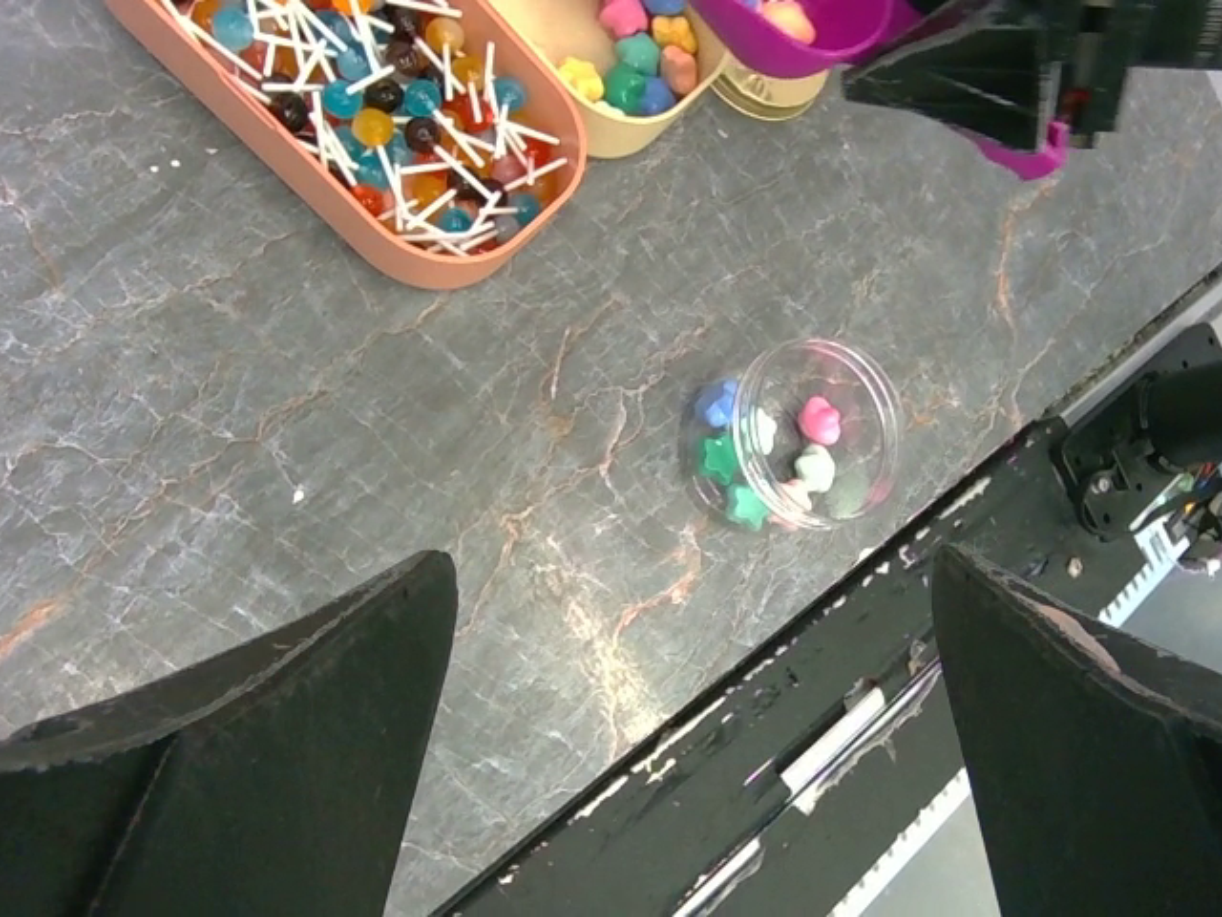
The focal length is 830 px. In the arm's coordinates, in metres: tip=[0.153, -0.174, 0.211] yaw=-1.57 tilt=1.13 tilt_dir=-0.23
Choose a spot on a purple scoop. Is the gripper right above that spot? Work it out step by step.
Purple scoop: at (774, 48)
Where the gripper would land: (466, 595)
Gap right in the image ≈ 0.073 m
Gap up in the image ≈ 0.187 m
Image right, in the arm's axes = (cos(yaw), sin(yaw)) = (cos(-1.57), sin(-1.57)) = (0.001, -1.000)
Image up, in the arm's axes = (-sin(yaw), cos(yaw)) = (1.000, 0.001)
Move = gap right · image right + gap up · image up = 0.073 · (0.001, -1.000) + 0.187 · (1.000, 0.001) = (0.187, -0.073) m
Goal = tip + move = (0.153, -0.174) + (0.187, -0.073) = (0.340, -0.247) m
Distance to move = √(0.187² + (-0.073)²) = 0.201 m
Lined up (within 0.02 m)? 0.201 ≥ 0.02, so no
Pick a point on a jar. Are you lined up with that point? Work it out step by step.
Jar: at (802, 371)
Where the gripper would land: (466, 595)
Gap right in the image ≈ 0.164 m
Gap up in the image ≈ 0.115 m
Image right, in the arm's axes = (cos(yaw), sin(yaw)) = (cos(-1.57), sin(-1.57)) = (0.001, -1.000)
Image up, in the arm's axes = (-sin(yaw), cos(yaw)) = (1.000, 0.001)
Move = gap right · image right + gap up · image up = 0.164 · (0.001, -1.000) + 0.115 · (1.000, 0.001) = (0.115, -0.164) m
Goal = tip + move = (0.153, -0.174) + (0.115, -0.164) = (0.268, -0.338) m
Distance to move = √(0.115² + (-0.164)²) = 0.200 m
Lined up (within 0.02 m)? 0.200 ≥ 0.02, so no
